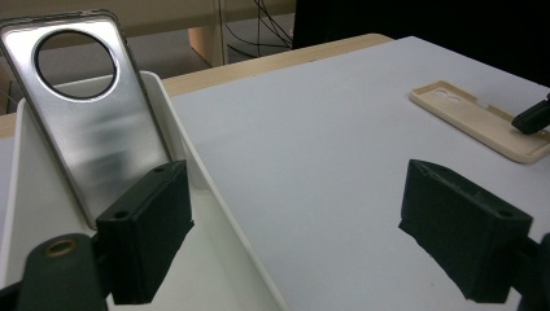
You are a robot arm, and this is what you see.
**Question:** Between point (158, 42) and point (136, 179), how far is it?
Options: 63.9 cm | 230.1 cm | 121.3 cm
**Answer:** 230.1 cm

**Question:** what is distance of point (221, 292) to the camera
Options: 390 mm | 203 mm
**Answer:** 203 mm

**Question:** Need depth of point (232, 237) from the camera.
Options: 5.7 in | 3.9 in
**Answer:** 5.7 in

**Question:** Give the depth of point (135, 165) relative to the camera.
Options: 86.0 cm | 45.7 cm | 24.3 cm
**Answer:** 24.3 cm

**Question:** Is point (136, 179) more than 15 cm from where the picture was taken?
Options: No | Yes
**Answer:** Yes

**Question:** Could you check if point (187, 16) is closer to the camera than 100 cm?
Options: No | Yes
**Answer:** No

